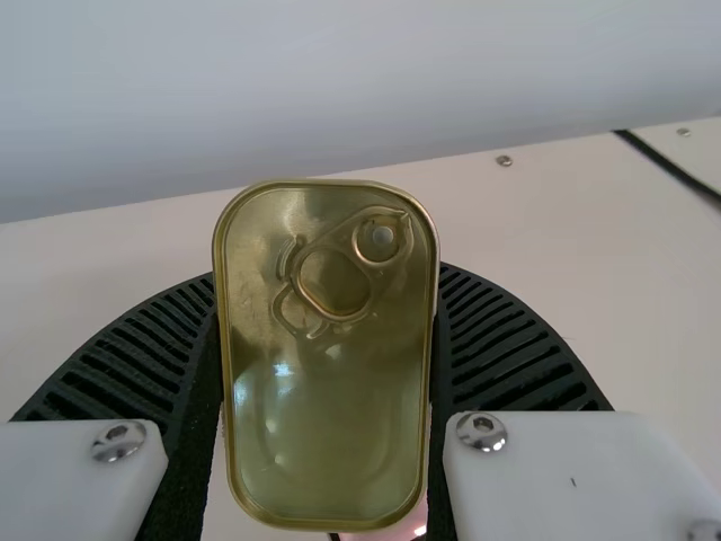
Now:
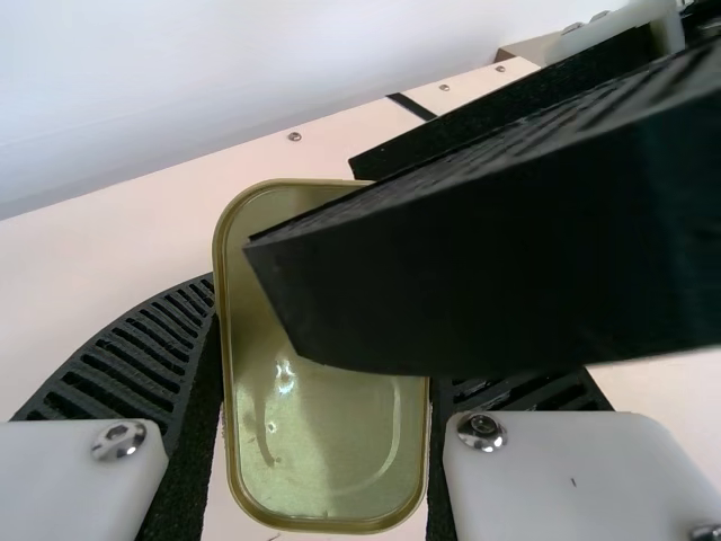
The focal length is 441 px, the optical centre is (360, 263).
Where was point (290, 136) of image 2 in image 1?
[498, 160]
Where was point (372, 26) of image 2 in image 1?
[616, 42]
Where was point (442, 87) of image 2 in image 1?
[680, 131]
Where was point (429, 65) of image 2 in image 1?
[658, 102]
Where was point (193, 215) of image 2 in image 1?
hidden
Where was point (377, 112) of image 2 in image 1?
[601, 147]
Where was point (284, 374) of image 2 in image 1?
moved
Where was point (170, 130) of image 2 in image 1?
[361, 125]
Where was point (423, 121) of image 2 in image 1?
[659, 169]
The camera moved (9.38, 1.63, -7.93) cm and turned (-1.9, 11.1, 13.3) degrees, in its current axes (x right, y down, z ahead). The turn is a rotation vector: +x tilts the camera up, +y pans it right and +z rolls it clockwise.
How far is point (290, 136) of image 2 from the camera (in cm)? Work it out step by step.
In image 1: (498, 160)
Lens distortion: small
Corrected for the turn = (498, 160) rotated by (1.9, -11.1, -13.3) degrees = (382, 130)
Parallax in x = 382 − 290 = 92 px
Pixels from centre = 382 − 360 = 22 px
Depth = (focal length × move right − pixels from centre × move ahead) / parallax = (441 × 9.38 − 22 × (-7.93)) / 92 = (4136.58 − (-174.46)) / 92 = 4311.04 / 92 = 46.9 cm
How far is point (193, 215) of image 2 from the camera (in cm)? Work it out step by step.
In image 1: hidden, so can't triangulate
Depth ≈ 37.7 cm
